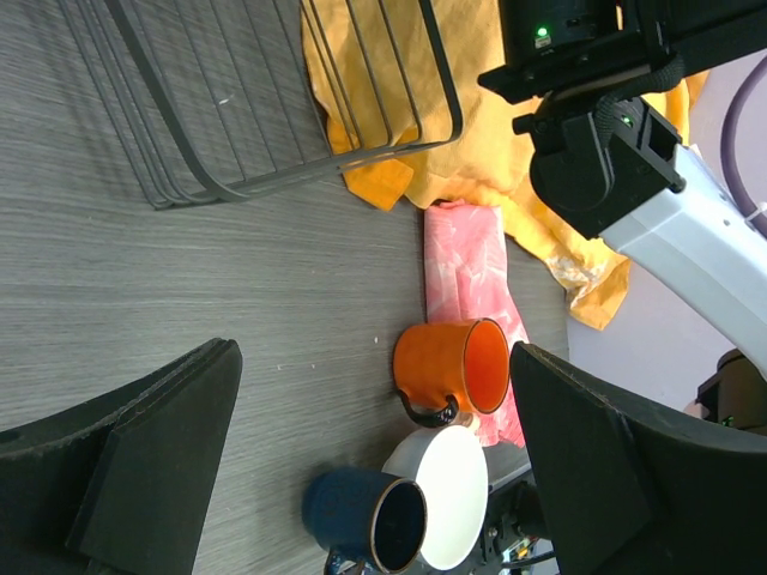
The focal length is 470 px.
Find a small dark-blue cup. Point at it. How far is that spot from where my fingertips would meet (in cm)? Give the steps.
Where the fingertips would meet: at (374, 347), depth: about 14.9 cm
Small dark-blue cup: at (363, 514), depth: about 31.9 cm
Ahead = object depth - fingertip depth = 31.9 - 14.9 = 17.0 cm
Right of the fingertips: about -1.1 cm
Down from the fingertips: about 13.5 cm
Straight-line distance = sqrt(ahead^2 + right^2 + down^2) = sqrt(17.0^2 + (-1.1)^2 + 13.5^2) = 21.7 cm
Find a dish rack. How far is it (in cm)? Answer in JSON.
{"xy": [200, 80], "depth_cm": 33.3}
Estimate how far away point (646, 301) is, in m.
0.81
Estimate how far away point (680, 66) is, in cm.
21.3
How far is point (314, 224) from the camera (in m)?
0.40
